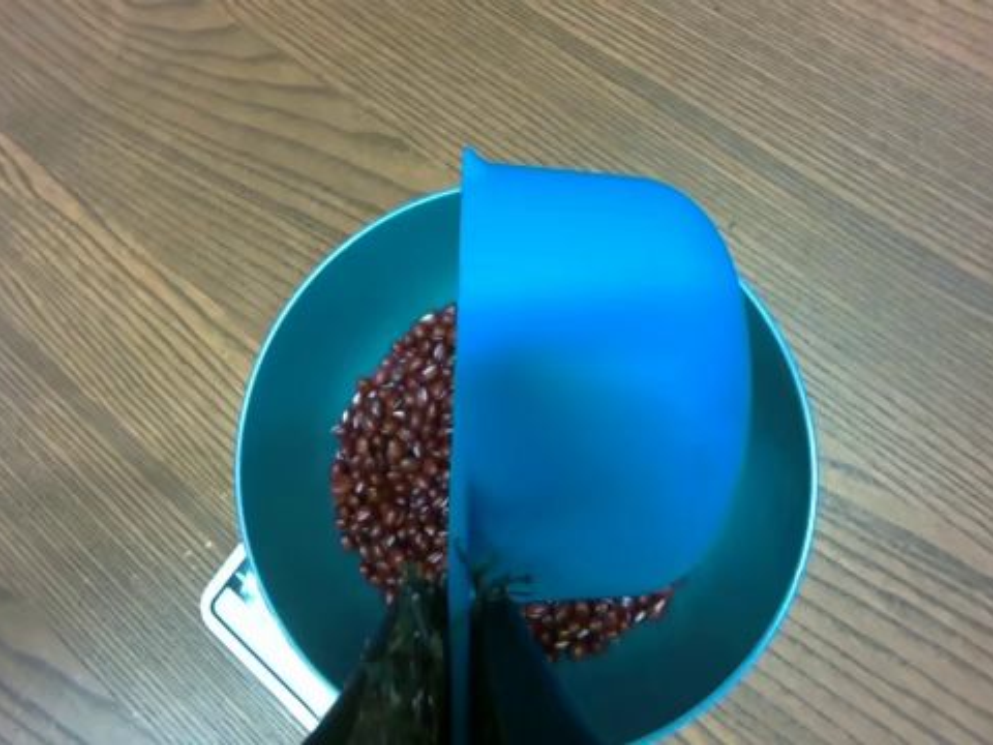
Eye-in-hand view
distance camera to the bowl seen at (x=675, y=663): 0.202 metres
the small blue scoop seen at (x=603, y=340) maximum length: 0.071 metres
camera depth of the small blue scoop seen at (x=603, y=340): 0.099 metres
